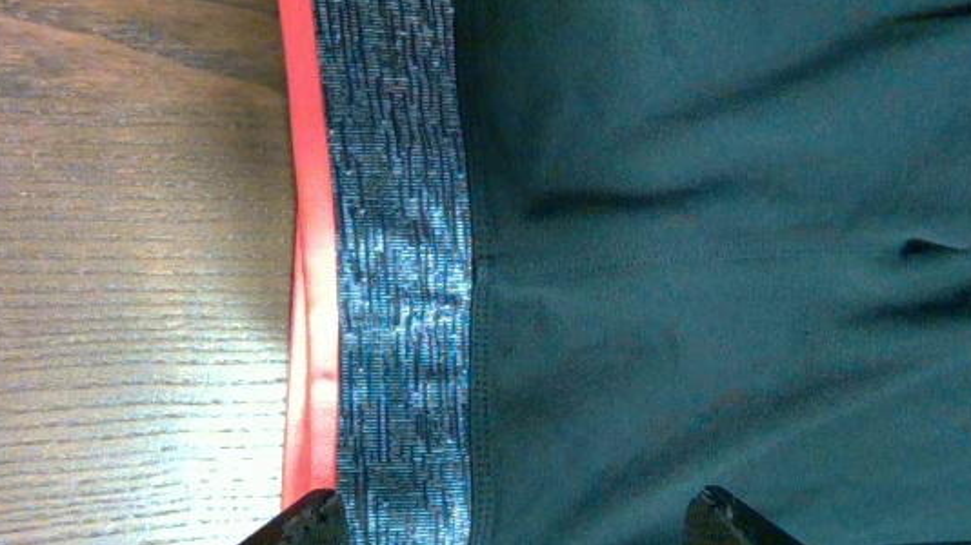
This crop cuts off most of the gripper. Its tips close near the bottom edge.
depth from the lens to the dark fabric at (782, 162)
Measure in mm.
About 199 mm
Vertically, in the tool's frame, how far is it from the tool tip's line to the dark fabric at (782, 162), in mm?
Up: 29 mm
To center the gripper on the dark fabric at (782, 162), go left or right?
Right
